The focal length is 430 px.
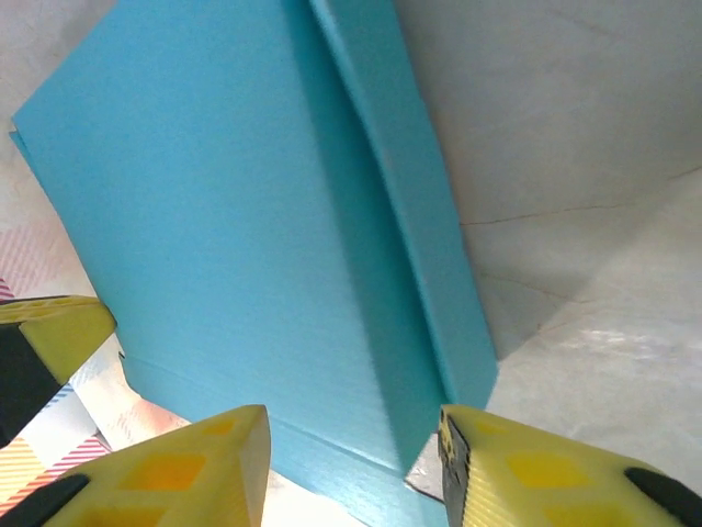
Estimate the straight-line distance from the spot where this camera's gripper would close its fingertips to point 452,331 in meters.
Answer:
0.037

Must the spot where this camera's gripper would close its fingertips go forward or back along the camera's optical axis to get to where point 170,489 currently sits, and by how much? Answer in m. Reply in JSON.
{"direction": "back", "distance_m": 0.031}

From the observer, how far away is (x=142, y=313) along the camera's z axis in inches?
8.01

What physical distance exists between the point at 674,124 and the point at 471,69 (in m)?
0.042

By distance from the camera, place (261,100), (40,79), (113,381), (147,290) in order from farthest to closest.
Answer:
(113,381) → (40,79) → (147,290) → (261,100)

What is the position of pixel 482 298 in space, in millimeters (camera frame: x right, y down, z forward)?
(40, 10, 127)

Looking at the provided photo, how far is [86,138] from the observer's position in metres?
0.169

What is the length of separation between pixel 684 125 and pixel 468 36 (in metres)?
0.047

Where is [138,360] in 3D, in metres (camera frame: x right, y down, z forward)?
(-0.115, 0.053, 0.238)

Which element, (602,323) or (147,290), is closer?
(602,323)

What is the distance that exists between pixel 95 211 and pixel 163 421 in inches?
11.00

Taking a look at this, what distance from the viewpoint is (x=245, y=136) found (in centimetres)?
11.1

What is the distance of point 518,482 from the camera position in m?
0.062

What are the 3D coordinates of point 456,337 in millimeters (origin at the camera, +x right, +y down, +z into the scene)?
(29, 19, 113)

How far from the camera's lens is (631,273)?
99 mm

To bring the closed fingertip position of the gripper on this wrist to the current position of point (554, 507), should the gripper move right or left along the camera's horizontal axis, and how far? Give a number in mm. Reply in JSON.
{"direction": "right", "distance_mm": 26}

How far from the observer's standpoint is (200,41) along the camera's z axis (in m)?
0.106

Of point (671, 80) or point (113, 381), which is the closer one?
point (671, 80)

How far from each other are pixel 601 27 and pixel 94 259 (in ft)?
0.731

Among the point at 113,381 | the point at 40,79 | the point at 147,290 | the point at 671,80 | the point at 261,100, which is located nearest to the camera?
the point at 671,80

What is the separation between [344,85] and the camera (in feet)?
0.303

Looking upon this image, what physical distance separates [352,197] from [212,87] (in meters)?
0.048

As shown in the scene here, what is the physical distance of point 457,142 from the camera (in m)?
0.109

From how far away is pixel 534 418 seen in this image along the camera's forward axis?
136 millimetres

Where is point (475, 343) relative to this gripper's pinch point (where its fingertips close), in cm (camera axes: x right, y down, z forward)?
(3.5, -1.3, 2.8)

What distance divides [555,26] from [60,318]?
0.229m

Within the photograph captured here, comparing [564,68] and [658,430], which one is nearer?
[564,68]
